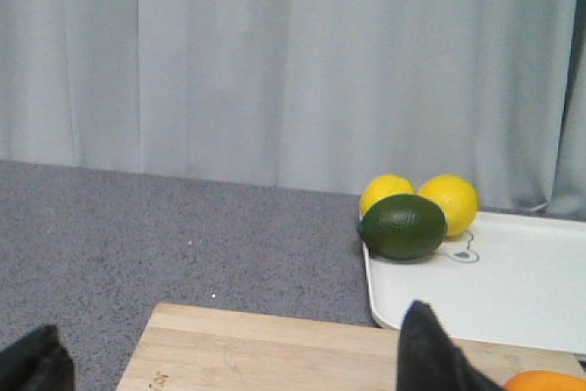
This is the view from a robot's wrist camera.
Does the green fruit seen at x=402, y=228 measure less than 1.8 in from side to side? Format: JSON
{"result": false}
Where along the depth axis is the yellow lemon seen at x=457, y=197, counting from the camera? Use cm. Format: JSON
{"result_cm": 61.6}
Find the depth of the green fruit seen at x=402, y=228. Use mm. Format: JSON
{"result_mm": 558}
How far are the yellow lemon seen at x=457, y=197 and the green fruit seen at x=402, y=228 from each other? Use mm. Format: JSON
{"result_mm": 101}
